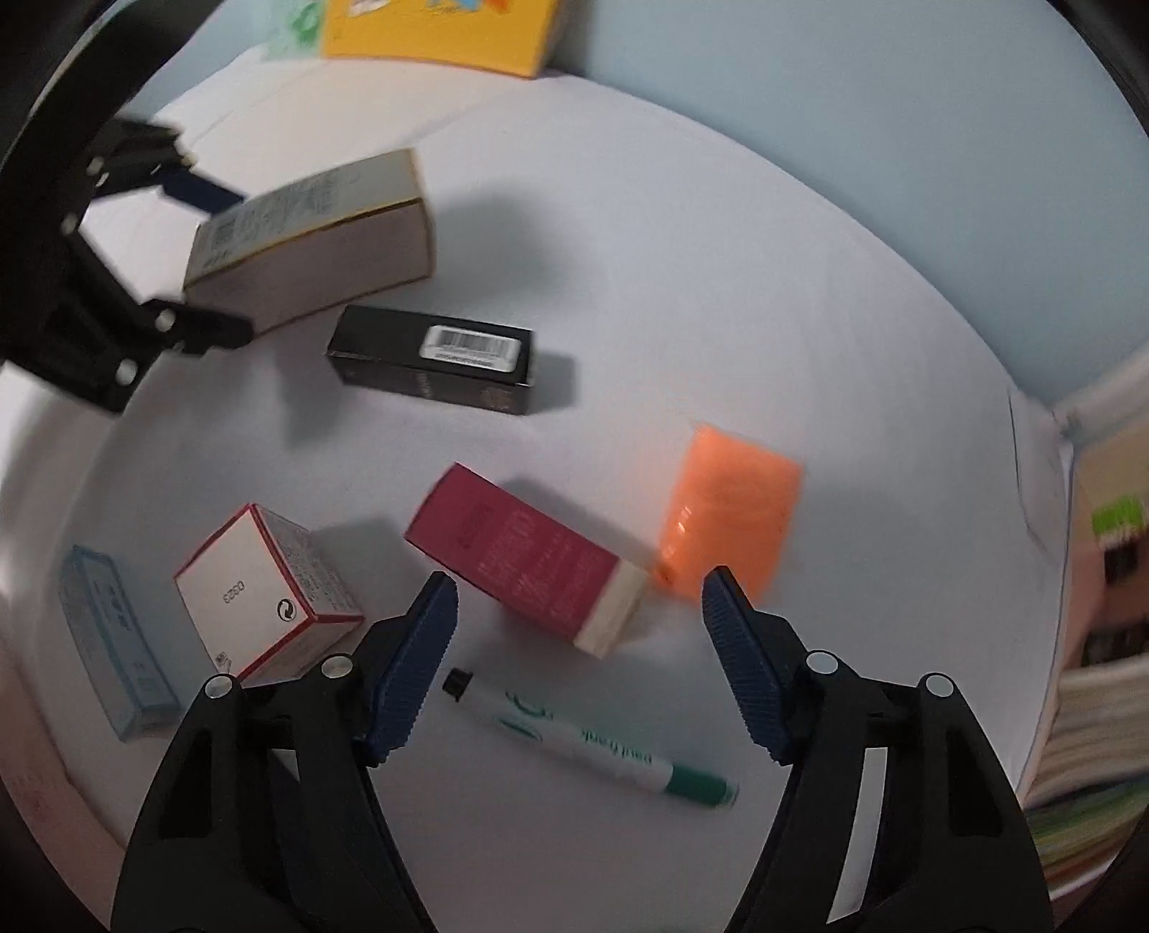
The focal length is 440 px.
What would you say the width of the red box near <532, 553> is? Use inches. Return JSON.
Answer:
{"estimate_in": 1.1}
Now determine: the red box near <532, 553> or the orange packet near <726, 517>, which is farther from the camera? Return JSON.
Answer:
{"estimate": "orange packet"}
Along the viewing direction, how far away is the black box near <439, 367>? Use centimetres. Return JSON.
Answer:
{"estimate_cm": 13.8}
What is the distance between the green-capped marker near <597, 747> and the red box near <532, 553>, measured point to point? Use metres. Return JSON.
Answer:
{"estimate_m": 0.070}
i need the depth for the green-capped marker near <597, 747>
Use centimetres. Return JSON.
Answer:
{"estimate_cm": 12.2}
